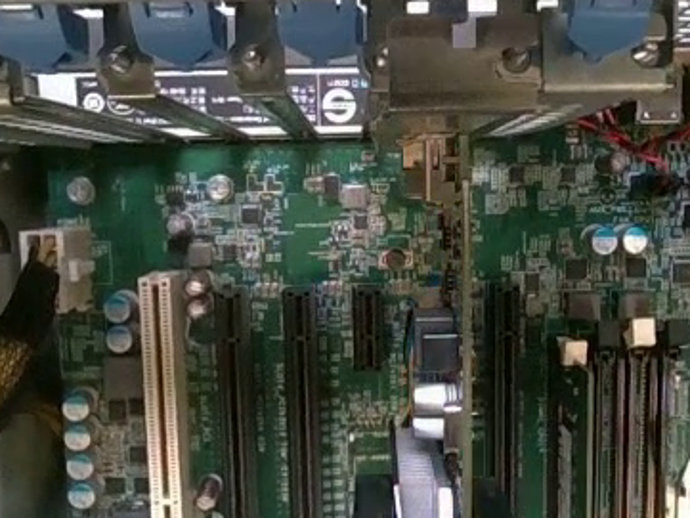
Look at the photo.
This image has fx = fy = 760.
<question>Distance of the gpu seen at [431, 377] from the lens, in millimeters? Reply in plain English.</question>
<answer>Looking through the camera, the gpu seen at [431, 377] is about 146 mm away.</answer>
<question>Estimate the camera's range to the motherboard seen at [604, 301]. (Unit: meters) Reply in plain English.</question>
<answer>Along the camera's viewing axis, the motherboard seen at [604, 301] is 0.229 m out.</answer>
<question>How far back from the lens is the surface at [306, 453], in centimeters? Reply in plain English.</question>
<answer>The distance from the camera to the surface at [306, 453] is 23.2 cm.</answer>
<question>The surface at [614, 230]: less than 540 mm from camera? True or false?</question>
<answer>true</answer>
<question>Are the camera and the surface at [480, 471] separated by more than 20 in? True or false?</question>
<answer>false</answer>
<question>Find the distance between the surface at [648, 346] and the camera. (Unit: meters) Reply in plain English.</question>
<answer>Looking through the camera, the surface at [648, 346] is about 0.216 m away.</answer>
